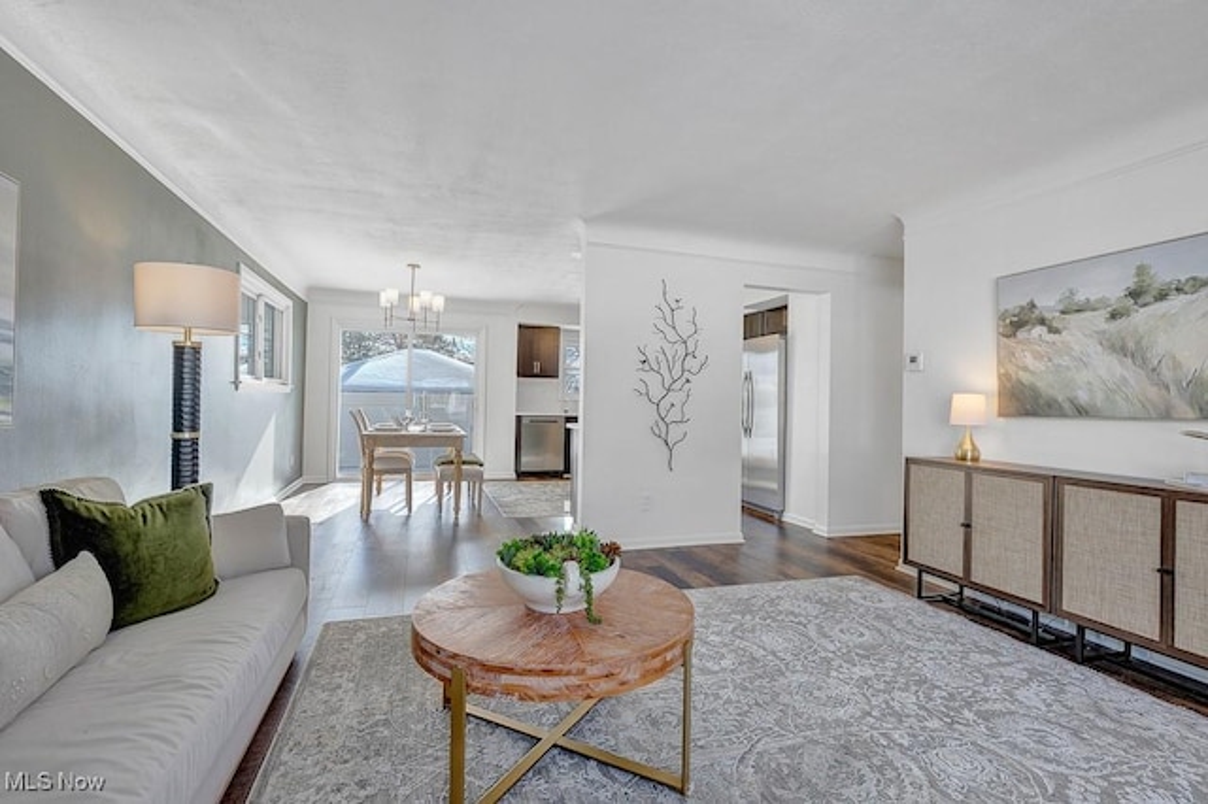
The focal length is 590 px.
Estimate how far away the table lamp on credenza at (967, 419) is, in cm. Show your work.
Endpoints: (968, 393), (968, 462)
Physical size: about 39.9 cm
Size in the image = 462 - 393 = 69 px
Depth = focal length * physical size / size in the image = 590 * 39.9 / 69 = 341.2 cm
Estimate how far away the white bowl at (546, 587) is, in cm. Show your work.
Endpoints: (497, 569), (620, 568)
Physical size: about 34.4 cm
Size in the image = sqrt((620 - 497)^2 + (569 - 568)^2) = 123 px
Depth = focal length * physical size / size in the image = 590 * 34.4 / 123 = 165.0 cm
